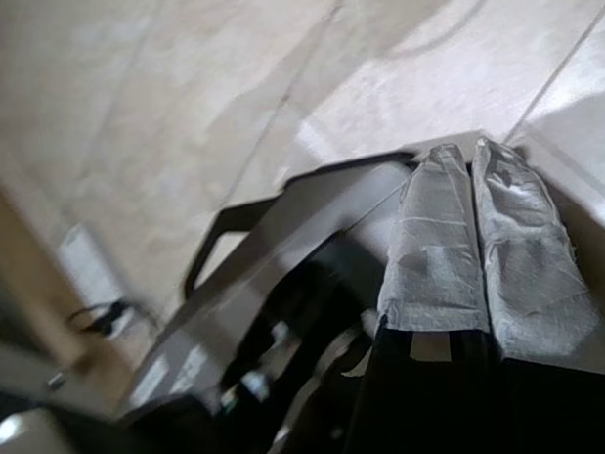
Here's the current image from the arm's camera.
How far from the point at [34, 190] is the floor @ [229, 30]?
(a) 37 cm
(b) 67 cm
b
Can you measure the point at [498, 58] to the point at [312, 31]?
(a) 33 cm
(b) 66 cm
a
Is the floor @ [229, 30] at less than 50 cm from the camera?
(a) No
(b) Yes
a
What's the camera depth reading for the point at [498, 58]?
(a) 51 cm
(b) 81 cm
b
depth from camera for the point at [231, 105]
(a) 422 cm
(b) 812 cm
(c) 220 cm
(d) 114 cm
d
